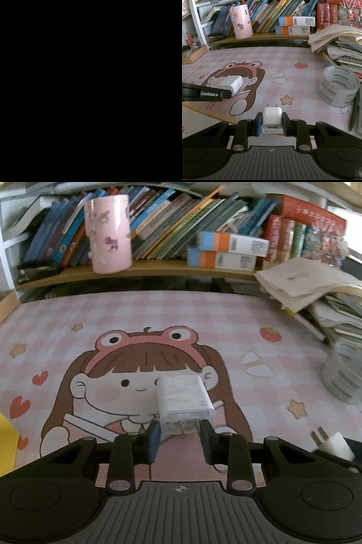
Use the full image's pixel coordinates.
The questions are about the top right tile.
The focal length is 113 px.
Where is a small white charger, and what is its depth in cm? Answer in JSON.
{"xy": [271, 119], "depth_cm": 12.5}
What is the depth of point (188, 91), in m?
0.101
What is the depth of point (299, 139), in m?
0.064
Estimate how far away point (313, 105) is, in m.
0.202
